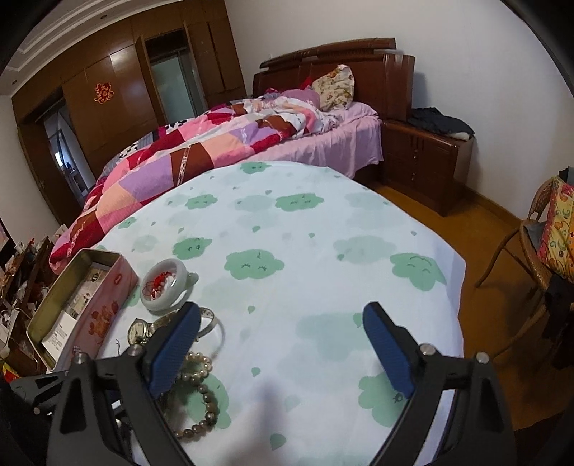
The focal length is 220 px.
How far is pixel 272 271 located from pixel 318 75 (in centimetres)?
184.6

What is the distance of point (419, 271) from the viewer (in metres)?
0.18

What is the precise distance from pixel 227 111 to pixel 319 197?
125.9 centimetres

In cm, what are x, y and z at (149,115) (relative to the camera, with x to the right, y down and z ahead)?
(-185.0, -182.3, 229.5)

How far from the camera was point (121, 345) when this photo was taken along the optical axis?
18.8cm

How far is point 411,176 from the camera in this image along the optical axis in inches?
44.43

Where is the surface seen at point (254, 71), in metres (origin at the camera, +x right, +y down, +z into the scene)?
(-0.372, -2.490, 2.411)

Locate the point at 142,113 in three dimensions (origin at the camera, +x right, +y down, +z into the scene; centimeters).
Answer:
(-192.1, -183.4, 222.3)

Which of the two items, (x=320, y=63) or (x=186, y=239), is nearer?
(x=186, y=239)

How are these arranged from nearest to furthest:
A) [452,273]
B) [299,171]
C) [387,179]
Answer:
[452,273], [299,171], [387,179]

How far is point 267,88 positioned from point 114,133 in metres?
2.16

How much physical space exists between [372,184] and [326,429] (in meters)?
1.51

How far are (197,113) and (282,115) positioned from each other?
9.673ft

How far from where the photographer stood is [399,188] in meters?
1.26

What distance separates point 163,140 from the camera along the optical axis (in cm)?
98.1

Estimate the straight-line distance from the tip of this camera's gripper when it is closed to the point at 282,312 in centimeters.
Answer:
7.0

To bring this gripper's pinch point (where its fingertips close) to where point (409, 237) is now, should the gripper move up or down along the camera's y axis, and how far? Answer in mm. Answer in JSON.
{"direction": "up", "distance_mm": 44}

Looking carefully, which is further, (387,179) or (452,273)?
(387,179)

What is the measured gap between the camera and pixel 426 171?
101.2 centimetres

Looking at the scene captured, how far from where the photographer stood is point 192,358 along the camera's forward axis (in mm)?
171

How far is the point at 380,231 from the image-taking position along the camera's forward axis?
0.767 feet

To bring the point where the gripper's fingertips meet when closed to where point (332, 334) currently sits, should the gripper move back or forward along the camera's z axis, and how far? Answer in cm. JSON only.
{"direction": "forward", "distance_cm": 3.6}

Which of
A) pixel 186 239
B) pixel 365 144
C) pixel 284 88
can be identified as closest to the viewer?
pixel 186 239

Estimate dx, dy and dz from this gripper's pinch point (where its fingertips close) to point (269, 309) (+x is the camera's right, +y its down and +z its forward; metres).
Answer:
(-0.011, 0.025, 0.070)

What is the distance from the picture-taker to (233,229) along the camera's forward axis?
302mm

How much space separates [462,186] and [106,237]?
1691mm

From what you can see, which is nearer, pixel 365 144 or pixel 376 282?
pixel 376 282
